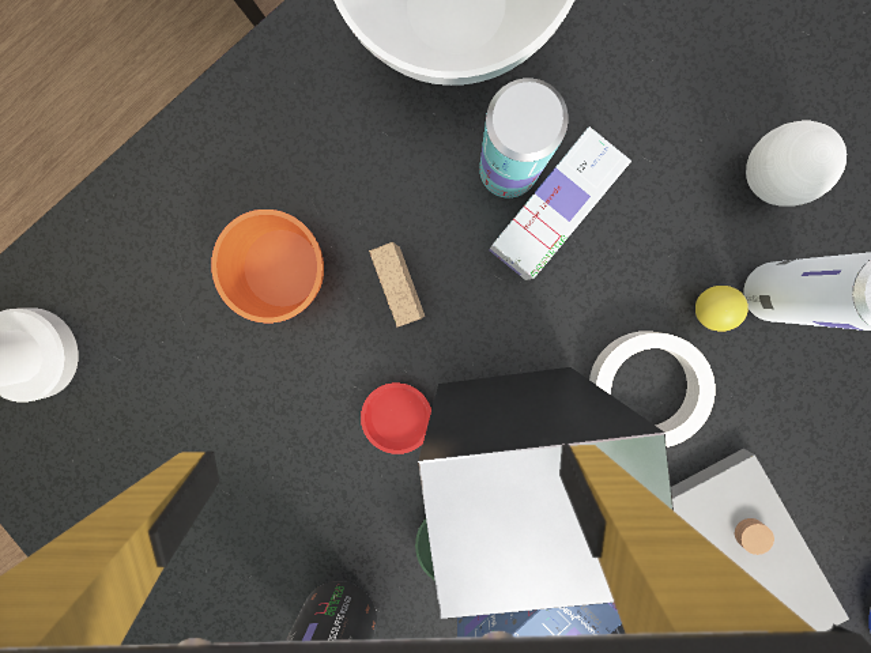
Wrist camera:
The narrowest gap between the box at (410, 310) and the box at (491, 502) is 6.5 cm.
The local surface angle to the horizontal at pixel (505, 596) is 0°.
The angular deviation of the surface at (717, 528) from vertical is 90°.
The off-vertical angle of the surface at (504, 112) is 90°.
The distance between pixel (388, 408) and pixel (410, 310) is 10.8 cm.
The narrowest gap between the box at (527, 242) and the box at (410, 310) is 7.6 cm.
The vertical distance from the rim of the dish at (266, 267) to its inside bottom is 3.6 cm.
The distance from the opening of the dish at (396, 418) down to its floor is 1.0 cm.
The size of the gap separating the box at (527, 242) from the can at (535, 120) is 0.6 cm.
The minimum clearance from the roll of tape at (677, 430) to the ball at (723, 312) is 2.1 cm.
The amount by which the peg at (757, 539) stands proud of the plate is 1.1 cm.
